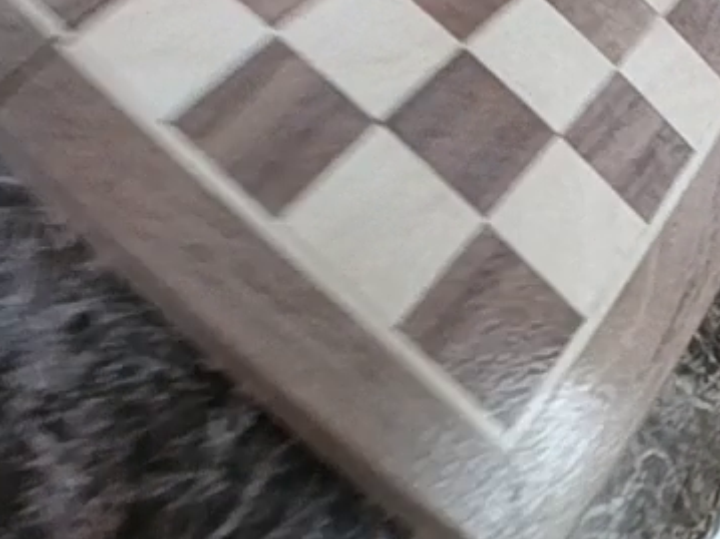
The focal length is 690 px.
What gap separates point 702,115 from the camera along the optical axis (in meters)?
0.167

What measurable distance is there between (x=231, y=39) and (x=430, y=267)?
6.3cm

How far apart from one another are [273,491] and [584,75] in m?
0.122

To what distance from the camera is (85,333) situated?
0.139 m

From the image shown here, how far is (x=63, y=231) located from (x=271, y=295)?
0.055 m

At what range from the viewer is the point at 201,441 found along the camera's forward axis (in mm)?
139

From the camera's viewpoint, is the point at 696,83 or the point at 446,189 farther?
the point at 696,83

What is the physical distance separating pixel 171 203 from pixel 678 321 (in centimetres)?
11.4

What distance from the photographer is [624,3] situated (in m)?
0.171

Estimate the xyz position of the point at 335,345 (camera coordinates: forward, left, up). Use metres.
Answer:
(0.126, 0.004, -0.014)

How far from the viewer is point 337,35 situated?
0.472 ft

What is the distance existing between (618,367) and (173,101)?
0.108m

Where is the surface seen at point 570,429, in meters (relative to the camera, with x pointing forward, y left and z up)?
(0.133, -0.043, -0.032)

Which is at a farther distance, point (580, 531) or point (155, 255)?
point (580, 531)

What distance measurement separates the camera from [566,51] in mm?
160

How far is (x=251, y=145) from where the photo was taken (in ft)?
0.434

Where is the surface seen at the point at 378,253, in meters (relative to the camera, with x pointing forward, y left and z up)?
(0.133, -0.003, 0.003)

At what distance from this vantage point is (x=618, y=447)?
0.444ft

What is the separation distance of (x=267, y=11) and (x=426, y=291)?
0.069 meters

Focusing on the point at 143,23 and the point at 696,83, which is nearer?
the point at 143,23

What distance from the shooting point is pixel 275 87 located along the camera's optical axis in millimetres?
137
